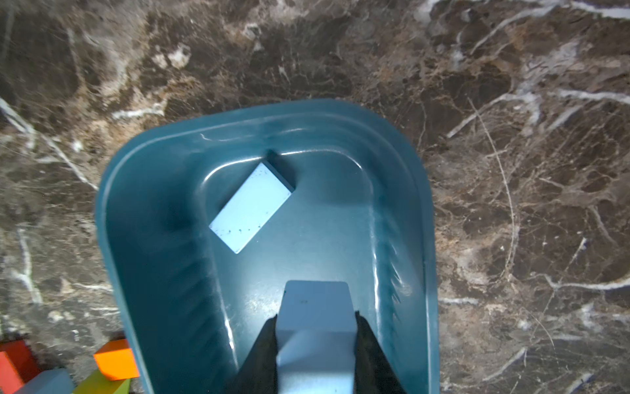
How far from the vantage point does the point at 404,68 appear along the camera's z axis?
143mm

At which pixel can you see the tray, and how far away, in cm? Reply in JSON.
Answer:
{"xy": [153, 272], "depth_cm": 13.4}

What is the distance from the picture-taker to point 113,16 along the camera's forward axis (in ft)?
0.503

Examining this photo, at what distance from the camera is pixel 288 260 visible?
0.174m

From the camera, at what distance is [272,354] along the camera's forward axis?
77mm

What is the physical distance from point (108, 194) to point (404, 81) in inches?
7.05

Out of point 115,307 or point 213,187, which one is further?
point 115,307

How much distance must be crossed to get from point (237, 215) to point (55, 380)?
25.8 centimetres

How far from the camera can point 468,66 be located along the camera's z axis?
0.459ft

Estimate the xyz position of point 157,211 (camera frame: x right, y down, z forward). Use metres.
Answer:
(-0.097, 0.005, 0.138)

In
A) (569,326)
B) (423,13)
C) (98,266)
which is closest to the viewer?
(423,13)

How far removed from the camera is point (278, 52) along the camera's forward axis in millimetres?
148

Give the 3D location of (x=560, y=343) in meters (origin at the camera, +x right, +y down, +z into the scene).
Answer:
(0.194, 0.102, 0.171)

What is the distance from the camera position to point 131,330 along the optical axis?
0.399 feet

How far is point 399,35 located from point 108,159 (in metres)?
0.230

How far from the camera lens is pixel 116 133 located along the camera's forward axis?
17.0cm

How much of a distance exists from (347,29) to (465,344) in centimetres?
23.8

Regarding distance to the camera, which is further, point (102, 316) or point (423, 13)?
point (102, 316)
